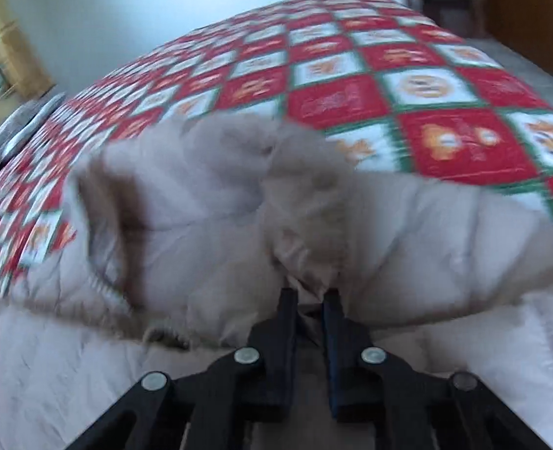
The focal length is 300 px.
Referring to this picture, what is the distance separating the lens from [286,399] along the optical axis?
0.210 ft

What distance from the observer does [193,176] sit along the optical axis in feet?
0.60

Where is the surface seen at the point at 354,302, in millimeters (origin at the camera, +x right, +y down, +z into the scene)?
(33, 33, 123)

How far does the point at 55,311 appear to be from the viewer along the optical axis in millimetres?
183

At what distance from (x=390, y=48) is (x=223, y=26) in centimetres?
74.0

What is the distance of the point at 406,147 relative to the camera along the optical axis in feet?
0.66

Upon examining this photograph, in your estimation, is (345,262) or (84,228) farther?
(84,228)

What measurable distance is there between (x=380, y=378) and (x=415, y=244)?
0.256ft

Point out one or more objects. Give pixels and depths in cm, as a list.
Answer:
- jacket [225, 201]: 18.7 cm

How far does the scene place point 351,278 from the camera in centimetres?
12.4

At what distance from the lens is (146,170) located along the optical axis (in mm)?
193

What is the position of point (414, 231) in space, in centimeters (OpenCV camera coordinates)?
(6.3, 0.3, 12.8)

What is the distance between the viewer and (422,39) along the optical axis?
334mm

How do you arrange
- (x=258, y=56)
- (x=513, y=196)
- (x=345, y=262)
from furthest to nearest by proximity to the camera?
1. (x=258, y=56)
2. (x=513, y=196)
3. (x=345, y=262)

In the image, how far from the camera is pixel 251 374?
0.232 feet

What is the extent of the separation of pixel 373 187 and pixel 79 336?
7.36 inches

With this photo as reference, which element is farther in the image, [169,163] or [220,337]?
[169,163]

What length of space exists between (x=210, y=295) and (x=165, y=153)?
0.10 metres
